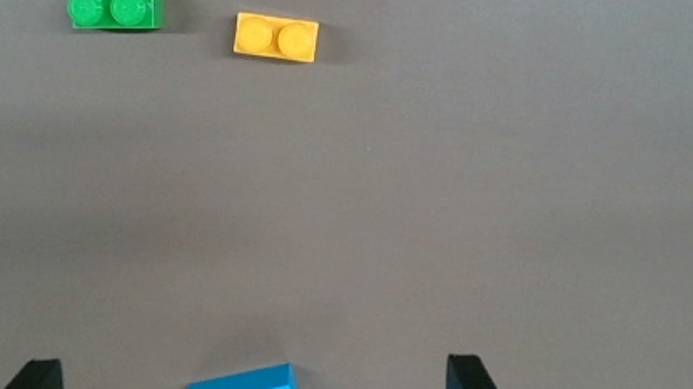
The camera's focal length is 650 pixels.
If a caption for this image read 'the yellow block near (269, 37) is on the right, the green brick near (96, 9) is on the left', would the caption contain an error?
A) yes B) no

B

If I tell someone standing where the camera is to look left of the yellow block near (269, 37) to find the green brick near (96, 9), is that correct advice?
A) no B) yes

B

